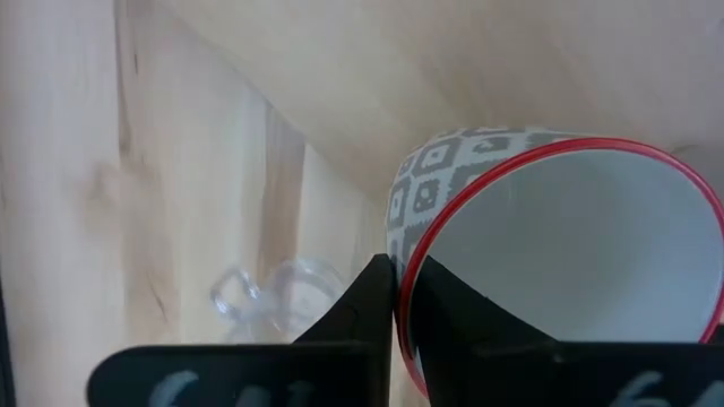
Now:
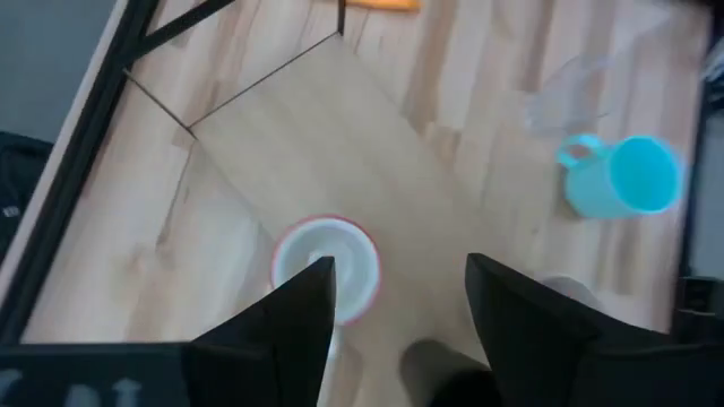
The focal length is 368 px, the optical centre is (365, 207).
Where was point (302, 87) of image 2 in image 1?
out of view
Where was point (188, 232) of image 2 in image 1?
[159, 126]
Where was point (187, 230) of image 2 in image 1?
[156, 123]
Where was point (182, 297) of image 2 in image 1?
[183, 225]
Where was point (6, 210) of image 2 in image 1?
out of view
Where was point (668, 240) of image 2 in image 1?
out of view
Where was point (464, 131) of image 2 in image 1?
out of view
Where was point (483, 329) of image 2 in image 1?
on the gripper
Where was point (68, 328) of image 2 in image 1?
[51, 282]
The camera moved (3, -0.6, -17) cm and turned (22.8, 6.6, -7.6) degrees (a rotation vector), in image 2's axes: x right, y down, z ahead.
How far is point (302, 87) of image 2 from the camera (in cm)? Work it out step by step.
Same point in image 1: out of view, so can't triangulate
Depth ≈ 40.5 cm
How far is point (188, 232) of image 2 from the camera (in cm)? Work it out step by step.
Same point in image 1: (159, 126)
Lens distortion: small
With the camera's turn undone = (159, 126) rotated by (-22.8, -6.6, 7.6) degrees = (108, 243)
Parallax in x = 108 − 188 = -80 px
Pixels from centre = 108 − 365 = -257 px
Depth = (focal length × move right − pixels from centre × move ahead) / parallax = (368 × 3 − (-257) × (-17)) / (-80) = (1104 − 4369) / (-80) = -3265 / (-80) = 40.8 cm
